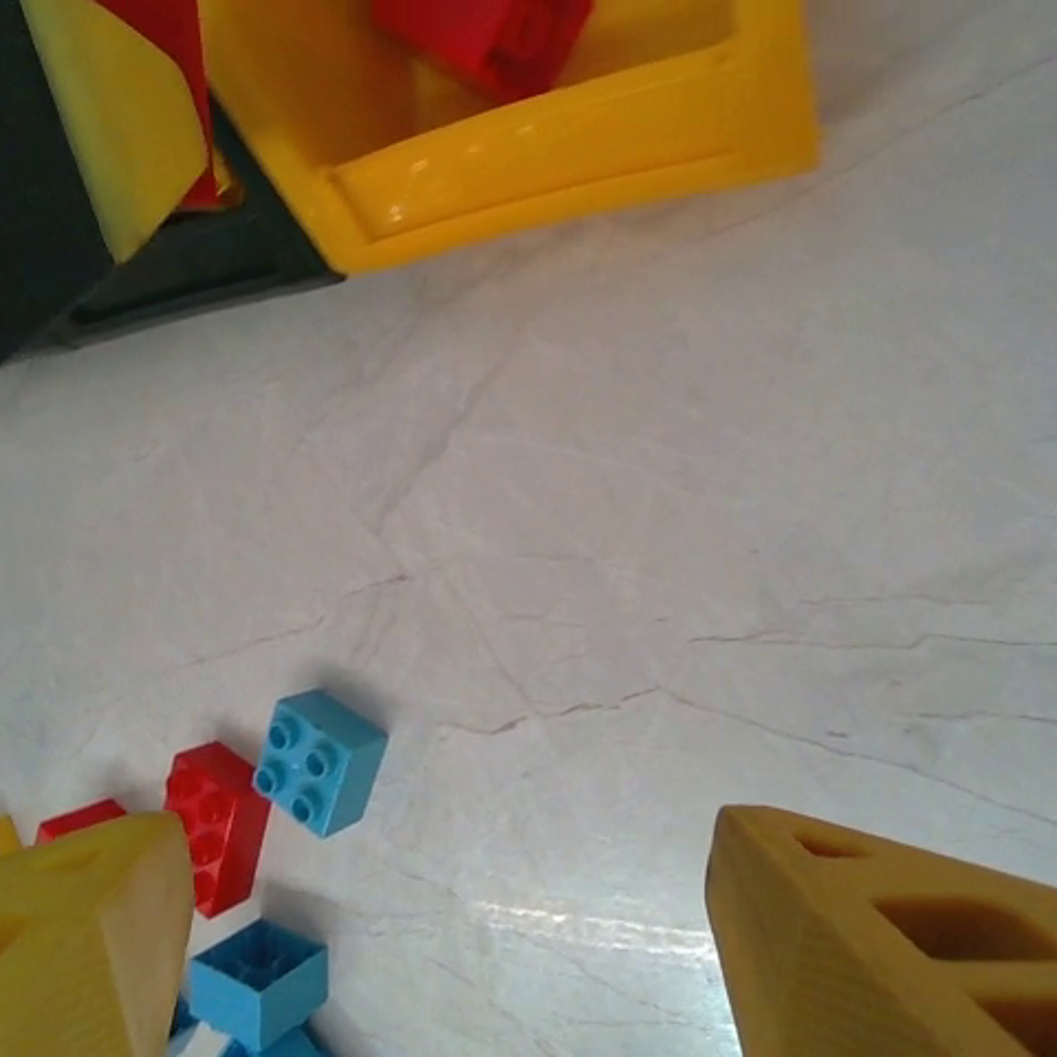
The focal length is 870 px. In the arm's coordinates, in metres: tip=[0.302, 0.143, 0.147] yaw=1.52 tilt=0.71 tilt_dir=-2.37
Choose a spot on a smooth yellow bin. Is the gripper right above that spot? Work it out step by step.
Smooth yellow bin: at (685, 97)
Going straight down, the gripper lands at: (748, 676)
Error right in the image ~ 0.001 m
Error up in the image ~ 0.120 m
Image right, in the arm's axes = (cos(yaw), sin(yaw)) = (cos(1.52), sin(1.52)) = (0.051, 0.999)
Image up, in the arm's axes = (-sin(yaw), cos(yaw)) = (-0.999, 0.051)
Move = error right * image right + error up * image up = 0.001 * (0.051, 0.999) + 0.120 * (-0.999, 0.051) = (-0.120, 0.007) m
New position = tip + move = (0.302, 0.143) + (-0.120, 0.007) = (0.182, 0.150) m
Distance to move = sqrt((-0.120)**2 + 0.007**2) = 0.120 m
Lined up (within 0.02 m)? 0.120 >= 0.02, so no
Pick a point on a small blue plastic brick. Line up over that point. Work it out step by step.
Small blue plastic brick: at (322, 754)
Going straight down, the gripper lands at: (748, 676)
Error right in the image ~ -0.116 m
Error up in the image ~ -0.029 m
Image right, in the arm's axes = (cos(yaw), sin(yaw)) = (cos(1.52), sin(1.52)) = (0.051, 0.999)
Image up, in the arm's axes = (-sin(yaw), cos(yaw)) = (-0.999, 0.051)
Move = error right * image right + error up * image up = -0.116 * (0.051, 0.999) + (-0.029) * (-0.999, 0.051) = (0.023, -0.117) m
New position = tip + move = (0.302, 0.143) + (0.023, -0.117) = (0.325, 0.026) m
Distance to move = sqrt(0.023**2 + (-0.117)**2) = 0.119 m
Already lined up (within 0.02 m)? 0.119 >= 0.02, so no
